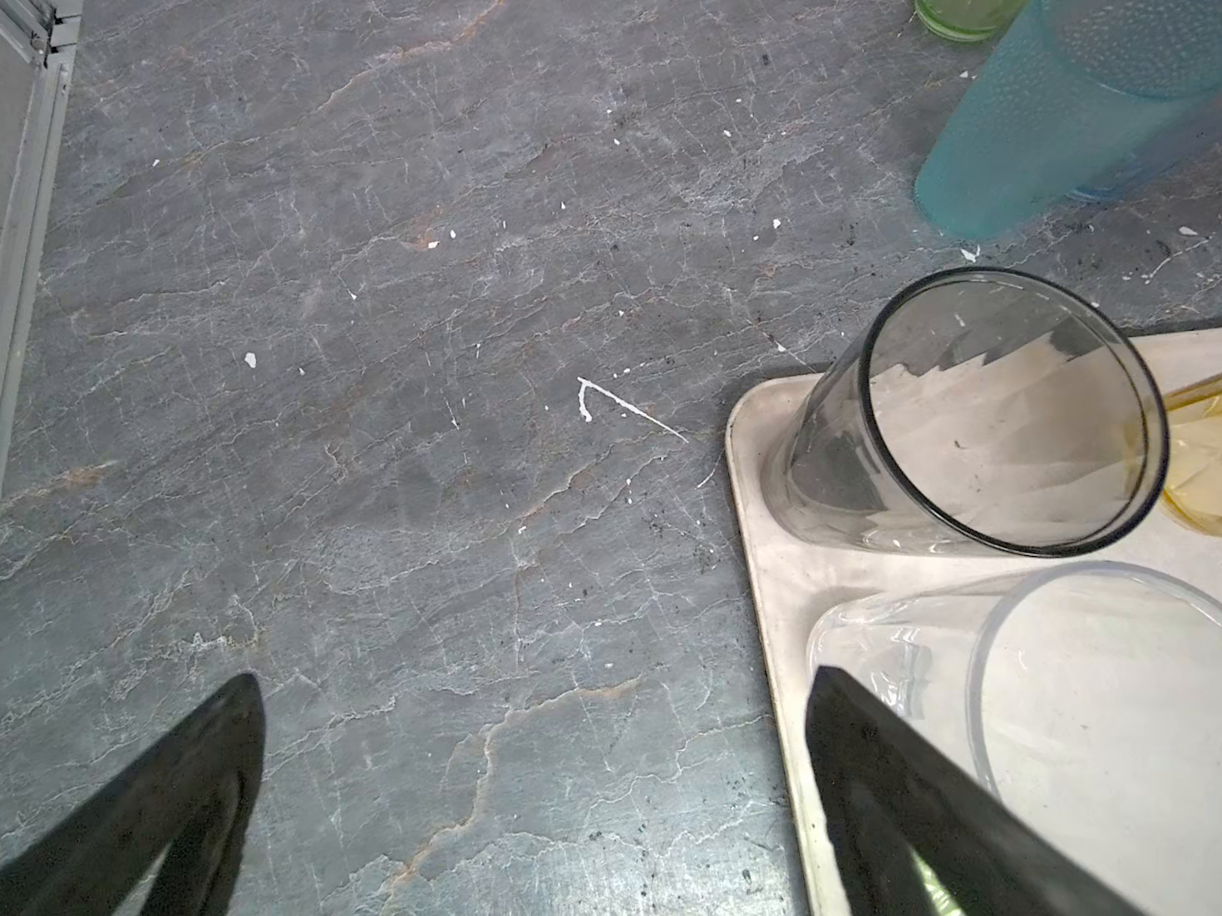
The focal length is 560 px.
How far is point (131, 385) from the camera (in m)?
0.34
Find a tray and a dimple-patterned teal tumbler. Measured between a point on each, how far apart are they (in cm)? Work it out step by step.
Tray: pixel (790, 602), depth ≈ 28.0 cm
Dimple-patterned teal tumbler: pixel (1116, 51), depth ≈ 23.4 cm
Difference across the image ≈ 25.9 cm
Depth difference = 28.0 - 23.4 = 4.6 cm
Straight-line distance = sqrt(difference across the image^2 + depth difference^2) = sqrt(25.9^2 + 4.6^2) = 26.3 cm
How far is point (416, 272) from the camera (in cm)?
35.3
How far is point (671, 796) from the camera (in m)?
0.26
